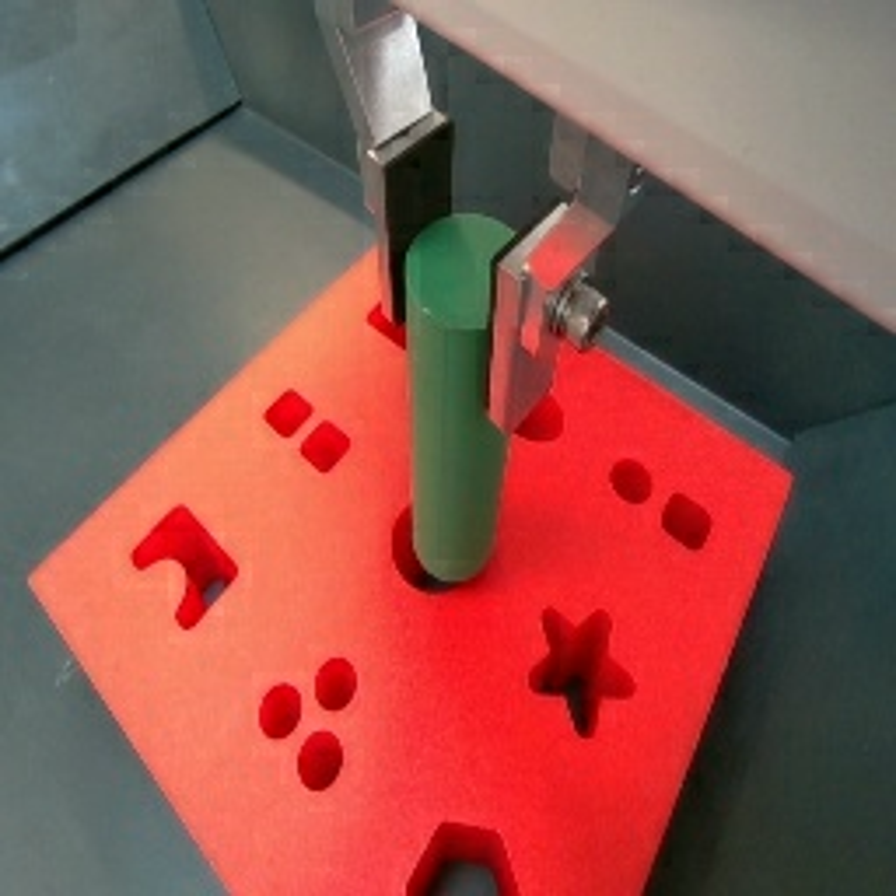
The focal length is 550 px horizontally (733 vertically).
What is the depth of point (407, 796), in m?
0.178
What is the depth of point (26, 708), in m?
0.243
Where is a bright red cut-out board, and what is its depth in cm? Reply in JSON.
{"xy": [327, 722], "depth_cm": 18.9}
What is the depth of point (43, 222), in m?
0.410
